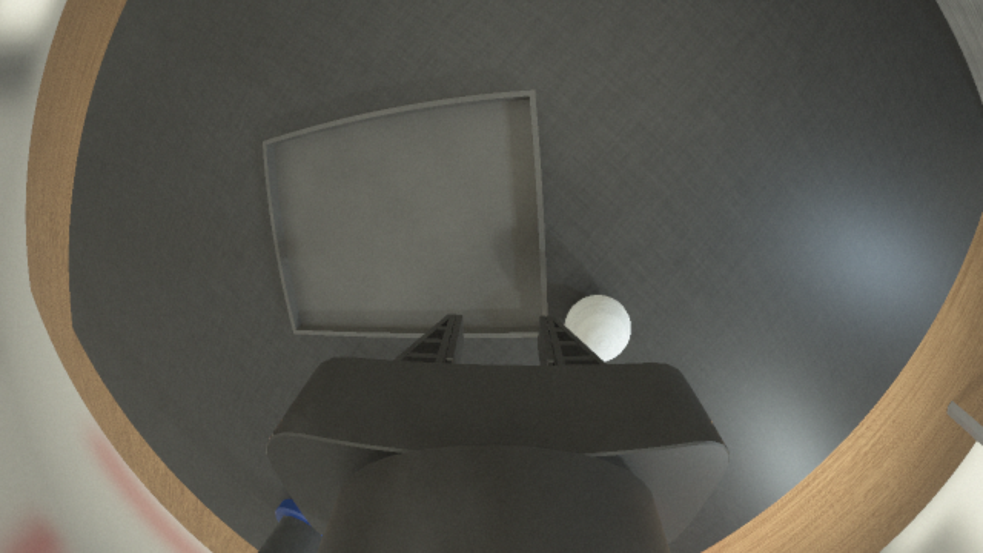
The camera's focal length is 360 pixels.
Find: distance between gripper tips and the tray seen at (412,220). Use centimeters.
11.4 cm
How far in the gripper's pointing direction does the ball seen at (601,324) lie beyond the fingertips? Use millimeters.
47 mm
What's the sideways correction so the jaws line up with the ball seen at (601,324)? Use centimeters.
right 5.4 cm
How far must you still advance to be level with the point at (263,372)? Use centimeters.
10.1 cm
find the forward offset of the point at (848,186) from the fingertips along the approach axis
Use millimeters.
74 mm
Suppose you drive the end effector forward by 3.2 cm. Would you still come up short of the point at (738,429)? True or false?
true
